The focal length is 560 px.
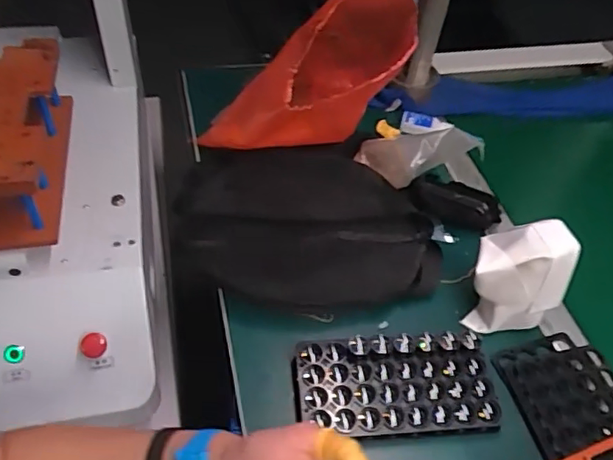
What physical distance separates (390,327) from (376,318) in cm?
1.8

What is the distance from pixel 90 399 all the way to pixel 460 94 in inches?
27.43

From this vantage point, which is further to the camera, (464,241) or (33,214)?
(464,241)

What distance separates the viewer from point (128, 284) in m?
0.657

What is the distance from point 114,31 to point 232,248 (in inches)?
16.21

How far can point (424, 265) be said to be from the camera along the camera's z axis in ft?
2.130

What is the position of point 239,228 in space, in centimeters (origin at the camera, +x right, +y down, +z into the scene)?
(-7.9, -0.1, 65.7)

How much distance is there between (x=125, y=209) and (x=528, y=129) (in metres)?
0.634

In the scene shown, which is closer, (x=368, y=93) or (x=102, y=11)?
(x=368, y=93)

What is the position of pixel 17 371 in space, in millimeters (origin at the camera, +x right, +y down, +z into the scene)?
(-333, 163, 644)

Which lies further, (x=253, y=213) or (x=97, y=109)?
(x=97, y=109)

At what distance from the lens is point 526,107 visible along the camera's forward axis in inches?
35.75

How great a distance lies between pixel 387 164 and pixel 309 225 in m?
0.155

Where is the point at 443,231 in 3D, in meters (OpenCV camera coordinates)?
(0.175, 0.001, 0.714)

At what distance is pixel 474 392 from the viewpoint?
0.552 metres

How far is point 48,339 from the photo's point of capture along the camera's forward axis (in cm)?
64.6

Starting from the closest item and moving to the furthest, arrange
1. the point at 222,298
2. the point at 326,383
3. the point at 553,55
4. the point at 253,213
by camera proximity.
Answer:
1. the point at 326,383
2. the point at 222,298
3. the point at 253,213
4. the point at 553,55

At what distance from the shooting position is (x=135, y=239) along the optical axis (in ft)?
2.264

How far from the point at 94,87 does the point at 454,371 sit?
0.690 metres

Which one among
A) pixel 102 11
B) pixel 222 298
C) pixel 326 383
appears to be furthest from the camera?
pixel 102 11

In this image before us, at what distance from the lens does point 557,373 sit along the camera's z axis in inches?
23.00

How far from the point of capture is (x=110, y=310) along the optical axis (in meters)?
0.654

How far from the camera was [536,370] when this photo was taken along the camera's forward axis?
587 mm
